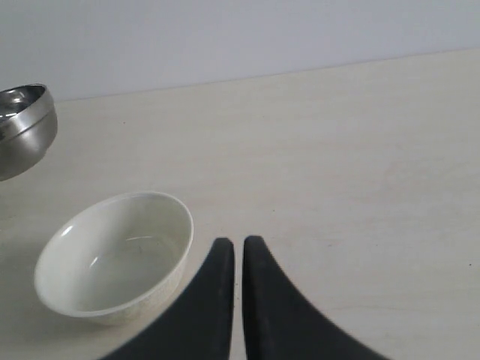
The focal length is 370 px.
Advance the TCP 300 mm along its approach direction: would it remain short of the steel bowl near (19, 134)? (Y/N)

N

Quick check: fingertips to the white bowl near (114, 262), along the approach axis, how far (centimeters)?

Approx. 19.4 cm.

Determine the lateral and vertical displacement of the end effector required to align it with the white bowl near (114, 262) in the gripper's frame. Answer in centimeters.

It's 11.4 cm left and 13.4 cm down in the gripper's frame.

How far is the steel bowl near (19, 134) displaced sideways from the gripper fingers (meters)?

It's 0.182 m left.

